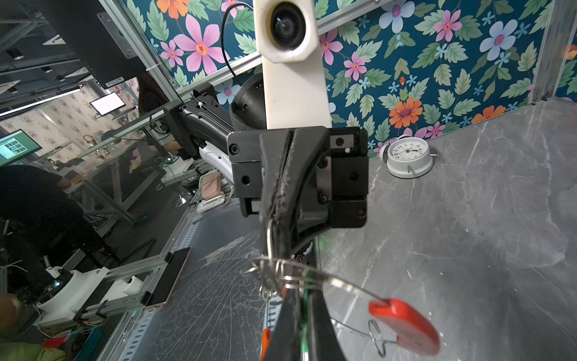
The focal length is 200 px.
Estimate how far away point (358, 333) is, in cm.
34.3
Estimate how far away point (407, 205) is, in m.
0.489
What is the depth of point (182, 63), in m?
0.573
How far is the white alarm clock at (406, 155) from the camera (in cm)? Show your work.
Physical span ≈ 12.1 cm
Opposite edges: (397, 139), (419, 176)
Apparent span = √((419 - 397)² + (176 - 139)²) = 43 px
Distance = focal length · physical span / apparent span = 200 · 12.1 / 43 = 56.3 cm
